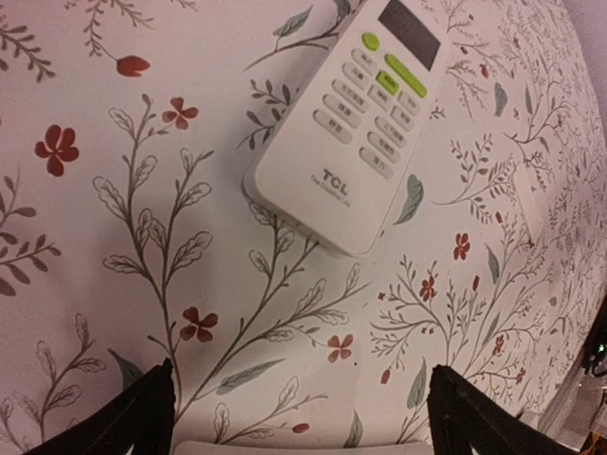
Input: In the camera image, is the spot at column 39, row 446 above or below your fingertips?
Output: Below
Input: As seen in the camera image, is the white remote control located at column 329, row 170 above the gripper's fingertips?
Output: Yes
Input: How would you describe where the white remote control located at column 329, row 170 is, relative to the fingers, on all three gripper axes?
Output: Right: 10 millimetres / up: 55 millimetres / forward: 48 millimetres
